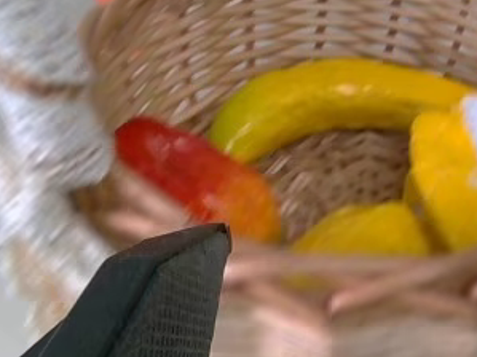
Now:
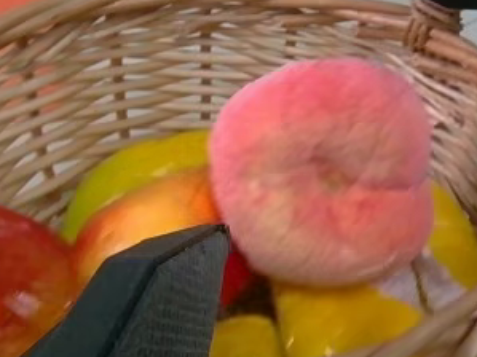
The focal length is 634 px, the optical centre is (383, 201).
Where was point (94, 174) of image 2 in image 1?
[229, 100]
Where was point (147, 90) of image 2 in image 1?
[272, 23]
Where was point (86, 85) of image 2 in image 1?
[225, 20]
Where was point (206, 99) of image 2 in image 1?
[321, 30]
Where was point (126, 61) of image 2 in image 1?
out of view
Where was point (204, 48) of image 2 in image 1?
out of view
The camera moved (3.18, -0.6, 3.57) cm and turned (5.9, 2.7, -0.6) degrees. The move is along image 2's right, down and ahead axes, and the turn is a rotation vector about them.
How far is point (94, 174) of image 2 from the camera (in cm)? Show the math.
Same point in image 1: (229, 100)
Lens distortion: small
Corrected for the turn = (229, 100) rotated by (-5.9, -2.7, 0.6) degrees = (200, 163)
Shift in x = 200 - 94 = 106 px
Pixels from centre = 200 - 383 = -183 px
Depth = (focal length × move right - pixels from centre × move ahead) / shift = (634 × 3.18 - (-183) × 3.57) / 106 = (2016.12 - (-653.31)) / 106 = 2669.43 / 106 = 25.2 cm
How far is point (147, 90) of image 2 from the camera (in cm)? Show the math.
Same point in image 1: (272, 23)
Lens distortion: small
Corrected for the turn = (272, 23) rotated by (-5.9, -2.7, 0.6) degrees = (245, 89)
Shift in x = 245 - 147 = 98 px
Pixels from centre = 245 - 383 = -138 px
Depth = (focal length × move right - pixels from centre × move ahead) / shift = (634 × 3.18 - (-138) × 3.57) / 98 = (2016.12 - (-492.66)) / 98 = 2508.78 / 98 = 25.6 cm
